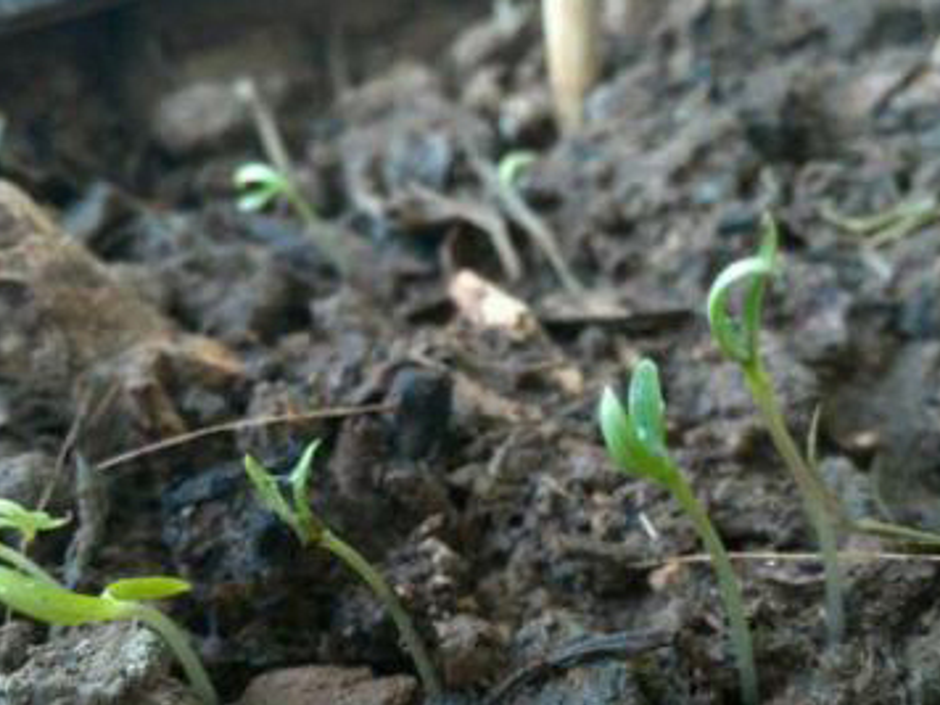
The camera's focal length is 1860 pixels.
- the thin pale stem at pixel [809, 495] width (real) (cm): 0.2
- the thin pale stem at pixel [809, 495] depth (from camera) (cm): 15.9
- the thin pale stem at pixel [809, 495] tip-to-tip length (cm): 2.5
